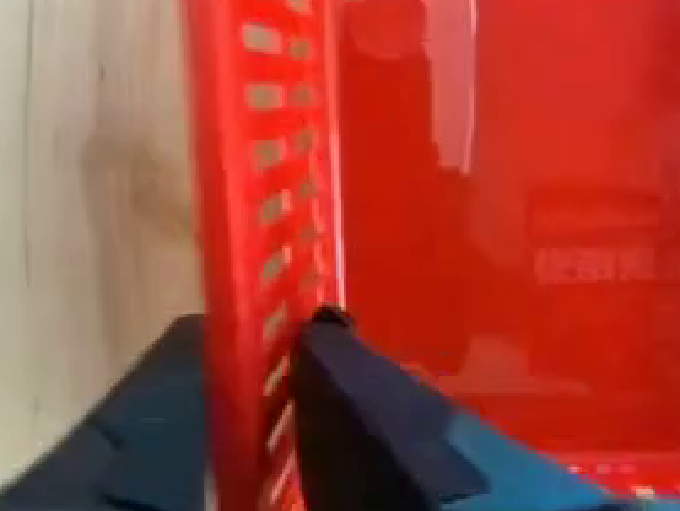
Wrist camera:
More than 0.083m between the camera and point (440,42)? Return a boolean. True
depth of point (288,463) 0.098m
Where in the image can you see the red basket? (654,136)
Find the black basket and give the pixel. No black basket in this image
